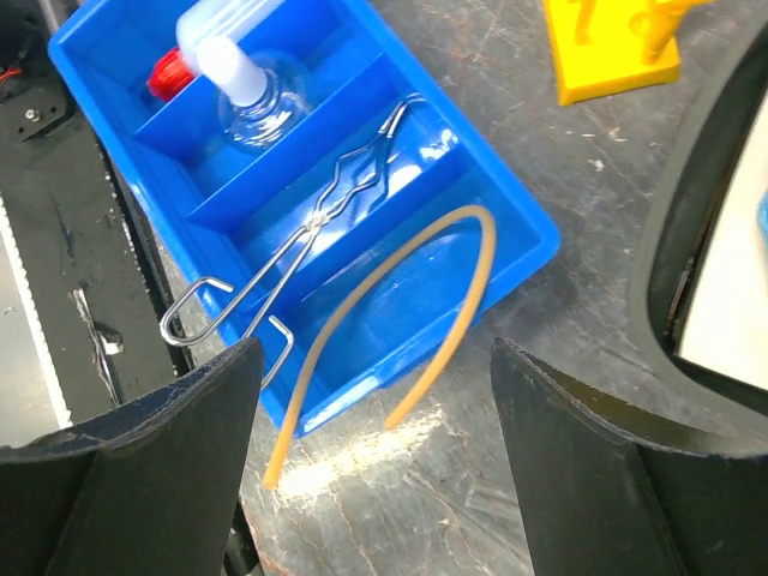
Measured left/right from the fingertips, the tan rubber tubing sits 0.061 m right.
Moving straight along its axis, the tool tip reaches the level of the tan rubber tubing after 0.151 m.
